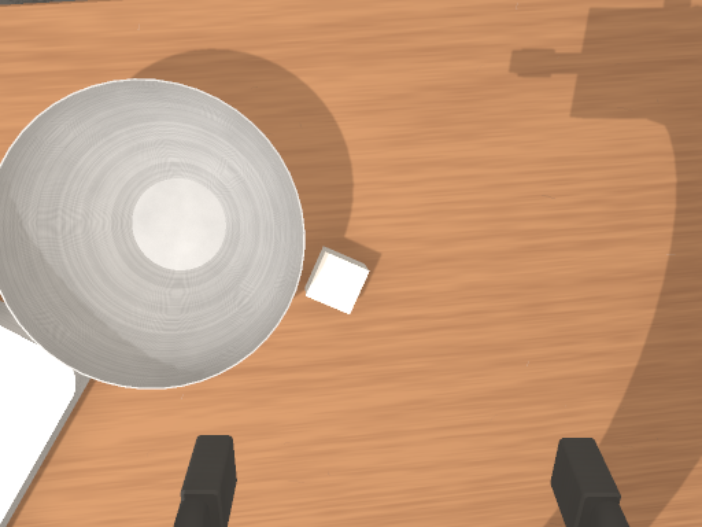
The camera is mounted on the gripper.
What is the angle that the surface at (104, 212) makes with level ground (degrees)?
48
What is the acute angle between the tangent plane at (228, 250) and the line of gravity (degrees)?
46
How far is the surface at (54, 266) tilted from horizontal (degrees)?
60
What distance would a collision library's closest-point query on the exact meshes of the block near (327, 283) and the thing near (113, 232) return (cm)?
4
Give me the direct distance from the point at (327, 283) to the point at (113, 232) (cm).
19
